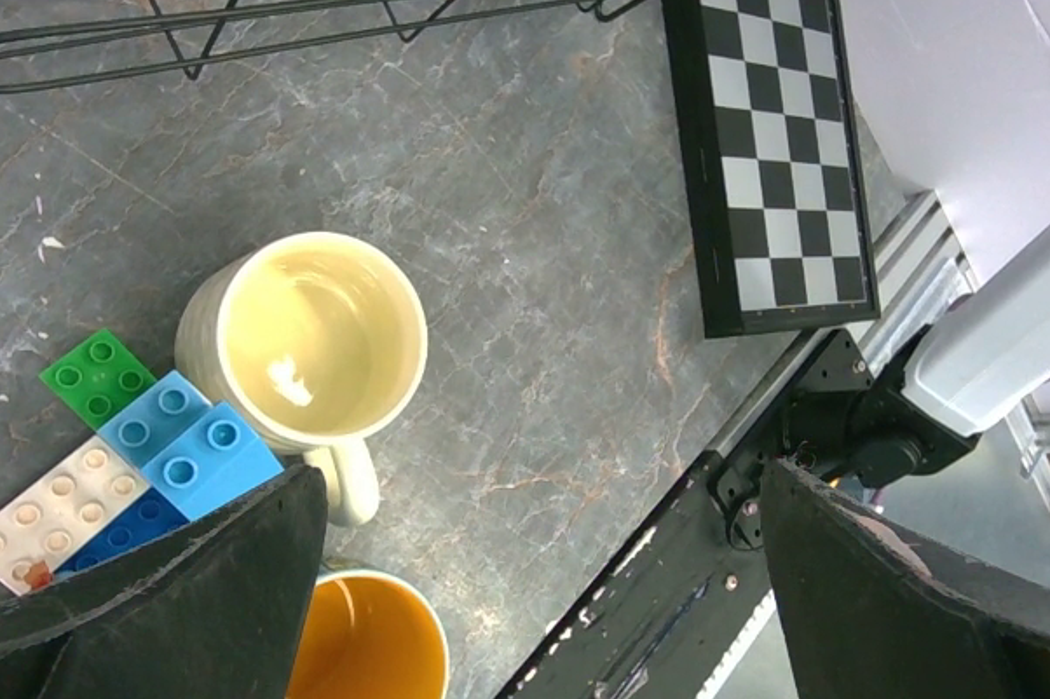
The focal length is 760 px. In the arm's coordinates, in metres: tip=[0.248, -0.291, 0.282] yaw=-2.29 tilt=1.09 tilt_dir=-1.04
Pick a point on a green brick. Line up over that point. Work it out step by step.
Green brick: at (98, 377)
Where the gripper would land: (265, 476)
Gap right in the picture ≈ -0.076 m
Gap up in the picture ≈ 0.041 m
Picture right, in the arm's axes = (cos(yaw), sin(yaw)) = (cos(-2.29), sin(-2.29)) = (-0.659, -0.752)
Picture up, in the arm's axes = (-sin(yaw), cos(yaw)) = (0.752, -0.659)
Move = gap right × picture right + gap up × picture up = -0.076 × (-0.659, -0.752) + 0.041 × (0.752, -0.659) = (0.081, 0.030) m
New position = tip + move = (0.248, -0.291) + (0.081, 0.030) = (0.329, -0.261) m
Length of the move = √(0.081² + 0.030²) = 0.086 m
Lined up already (within 0.02 m)? 0.086 ≥ 0.02, so no
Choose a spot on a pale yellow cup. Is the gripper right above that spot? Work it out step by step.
Pale yellow cup: at (304, 333)
Where the gripper would land: (265, 476)
Gap right in the picture ≈ 0.015 m
Gap up in the picture ≈ 0.073 m
Picture right, in the arm's axes = (cos(yaw), sin(yaw)) = (cos(-2.29), sin(-2.29)) = (-0.659, -0.752)
Picture up, in the arm's axes = (-sin(yaw), cos(yaw)) = (0.752, -0.659)
Move = gap right × picture right + gap up × picture up = 0.015 × (-0.659, -0.752) + 0.073 × (0.752, -0.659) = (0.045, -0.059) m
New position = tip + move = (0.248, -0.291) + (0.045, -0.059) = (0.293, -0.350) m
Length of the move = √(0.045² + (-0.059)²) = 0.074 m
Lined up (within 0.02 m)? 0.074 ≥ 0.02, so no
